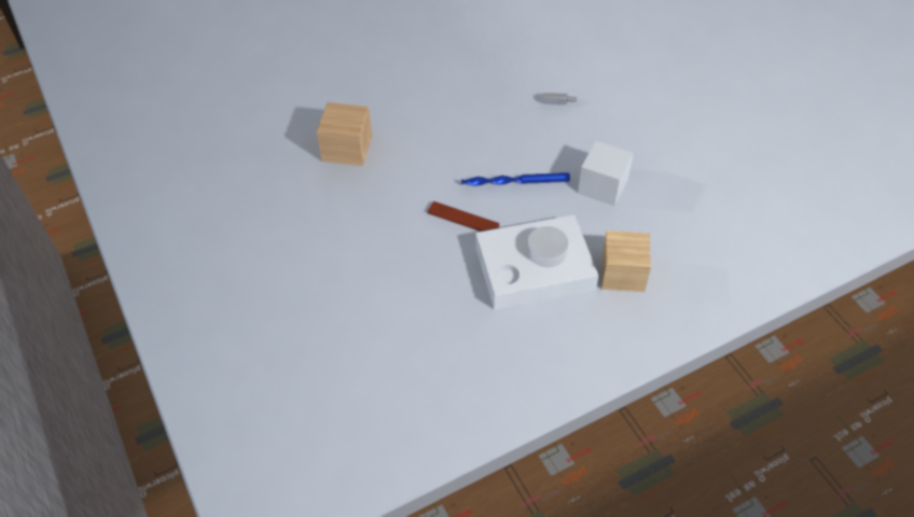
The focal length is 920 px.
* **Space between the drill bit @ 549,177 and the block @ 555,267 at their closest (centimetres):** 6.2
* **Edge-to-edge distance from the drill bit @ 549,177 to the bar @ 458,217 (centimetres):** 3.3
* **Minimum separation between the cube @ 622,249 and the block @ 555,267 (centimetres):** 0.6
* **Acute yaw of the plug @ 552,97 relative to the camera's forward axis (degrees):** 84
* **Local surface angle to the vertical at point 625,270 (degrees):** 2
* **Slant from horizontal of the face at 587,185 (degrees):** 90
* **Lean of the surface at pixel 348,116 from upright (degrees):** 90
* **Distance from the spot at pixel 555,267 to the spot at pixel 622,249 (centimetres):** 6.5
